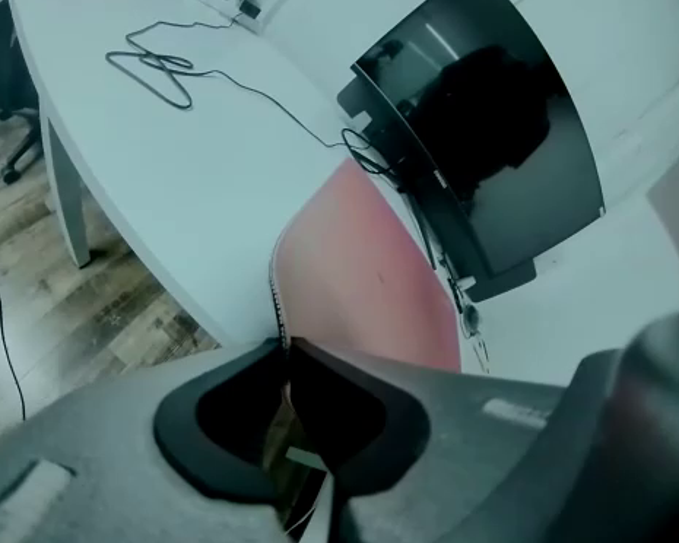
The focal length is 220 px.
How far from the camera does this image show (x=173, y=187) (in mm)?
107

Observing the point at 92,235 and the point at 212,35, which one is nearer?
the point at 212,35

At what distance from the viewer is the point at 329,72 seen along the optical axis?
49.2 centimetres

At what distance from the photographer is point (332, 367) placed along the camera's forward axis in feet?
0.280

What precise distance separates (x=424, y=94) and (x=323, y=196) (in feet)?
1.154

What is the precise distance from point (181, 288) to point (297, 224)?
114 mm

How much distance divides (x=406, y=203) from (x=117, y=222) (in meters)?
0.609

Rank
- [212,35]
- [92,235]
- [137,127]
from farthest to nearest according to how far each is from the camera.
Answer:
1. [92,235]
2. [212,35]
3. [137,127]

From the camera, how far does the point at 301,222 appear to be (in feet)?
0.635

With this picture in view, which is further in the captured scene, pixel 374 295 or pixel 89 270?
pixel 89 270

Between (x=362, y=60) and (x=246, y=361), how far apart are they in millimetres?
539

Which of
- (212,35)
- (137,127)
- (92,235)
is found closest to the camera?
(137,127)

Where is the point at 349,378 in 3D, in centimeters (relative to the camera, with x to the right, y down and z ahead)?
(0.4, 3.8, 7.7)

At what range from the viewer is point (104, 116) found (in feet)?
0.230

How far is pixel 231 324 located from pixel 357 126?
22.72 inches

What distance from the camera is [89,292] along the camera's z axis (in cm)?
45.2

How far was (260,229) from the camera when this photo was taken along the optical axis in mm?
156

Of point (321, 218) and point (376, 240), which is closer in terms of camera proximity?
point (321, 218)

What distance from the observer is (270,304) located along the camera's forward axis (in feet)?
0.469

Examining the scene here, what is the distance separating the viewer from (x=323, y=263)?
0.641ft

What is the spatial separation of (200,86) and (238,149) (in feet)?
0.311

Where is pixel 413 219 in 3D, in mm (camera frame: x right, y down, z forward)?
(198, -130, 571)

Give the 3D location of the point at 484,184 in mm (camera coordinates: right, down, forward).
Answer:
(330, -178, 445)
